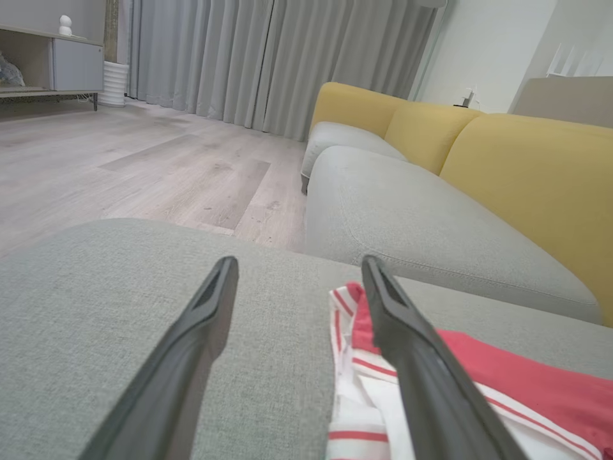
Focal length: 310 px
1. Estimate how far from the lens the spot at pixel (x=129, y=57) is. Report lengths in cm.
approximately 320cm
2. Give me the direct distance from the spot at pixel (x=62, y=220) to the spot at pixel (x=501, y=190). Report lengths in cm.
approximately 145cm
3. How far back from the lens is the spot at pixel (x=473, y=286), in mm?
approximately 550mm
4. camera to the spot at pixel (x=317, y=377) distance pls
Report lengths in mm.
approximately 207mm
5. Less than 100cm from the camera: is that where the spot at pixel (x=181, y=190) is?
nope
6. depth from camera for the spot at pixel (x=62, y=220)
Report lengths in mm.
approximately 955mm
